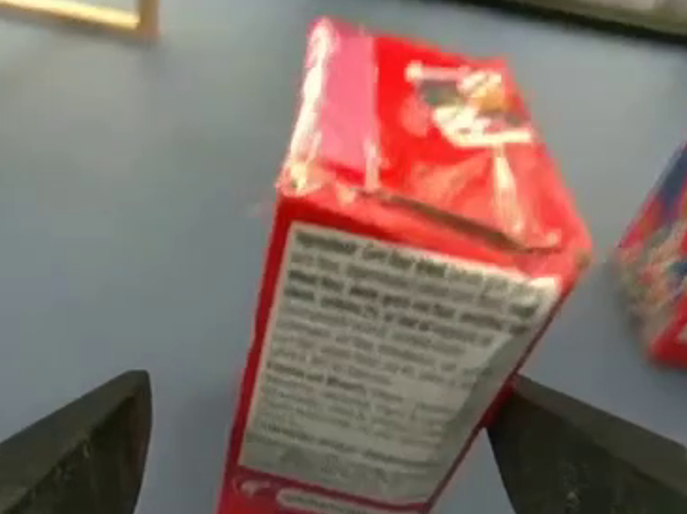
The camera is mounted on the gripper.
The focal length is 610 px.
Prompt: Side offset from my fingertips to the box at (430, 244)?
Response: right: 1.1 centimeters

